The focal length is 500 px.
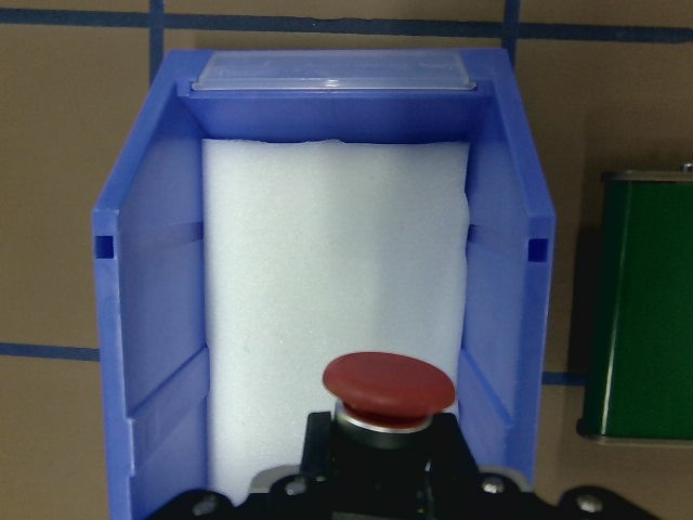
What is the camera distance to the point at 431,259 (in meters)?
0.312

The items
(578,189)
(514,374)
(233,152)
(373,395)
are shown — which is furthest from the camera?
(578,189)

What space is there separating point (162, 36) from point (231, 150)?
3.87 inches

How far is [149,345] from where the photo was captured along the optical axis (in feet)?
0.845

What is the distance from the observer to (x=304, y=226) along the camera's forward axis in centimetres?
31.1

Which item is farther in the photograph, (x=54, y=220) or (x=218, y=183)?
(x=54, y=220)

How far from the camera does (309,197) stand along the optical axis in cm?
30.9

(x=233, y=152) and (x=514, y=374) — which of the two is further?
(x=233, y=152)

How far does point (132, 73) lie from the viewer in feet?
1.105

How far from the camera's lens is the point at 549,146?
0.335m

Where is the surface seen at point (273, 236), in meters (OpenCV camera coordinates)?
(-0.049, -0.014, 0.313)

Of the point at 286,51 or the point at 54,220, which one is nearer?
the point at 286,51

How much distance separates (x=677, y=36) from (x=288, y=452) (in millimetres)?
374

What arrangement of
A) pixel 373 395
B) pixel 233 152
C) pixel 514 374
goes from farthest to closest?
pixel 233 152
pixel 514 374
pixel 373 395

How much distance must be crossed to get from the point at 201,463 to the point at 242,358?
0.075 m

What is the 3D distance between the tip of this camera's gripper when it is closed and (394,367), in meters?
0.024

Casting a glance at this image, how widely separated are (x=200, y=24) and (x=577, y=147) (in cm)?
26.4

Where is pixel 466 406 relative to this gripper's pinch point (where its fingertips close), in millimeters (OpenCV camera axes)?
(56, 29, 137)

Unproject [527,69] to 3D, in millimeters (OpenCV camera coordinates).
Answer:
(116, -125, 329)

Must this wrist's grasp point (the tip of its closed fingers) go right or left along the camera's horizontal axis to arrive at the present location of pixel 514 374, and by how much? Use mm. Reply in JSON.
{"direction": "right", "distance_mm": 62}

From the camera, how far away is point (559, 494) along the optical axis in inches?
14.59

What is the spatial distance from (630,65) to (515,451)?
26.0 cm

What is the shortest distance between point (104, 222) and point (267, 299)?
0.118 m

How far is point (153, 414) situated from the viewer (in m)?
0.260

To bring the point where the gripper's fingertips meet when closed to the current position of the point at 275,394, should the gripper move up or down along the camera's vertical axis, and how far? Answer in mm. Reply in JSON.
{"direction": "down", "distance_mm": 30}

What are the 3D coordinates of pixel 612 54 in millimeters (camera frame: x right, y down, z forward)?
(171, -134, 327)

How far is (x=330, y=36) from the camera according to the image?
329 mm
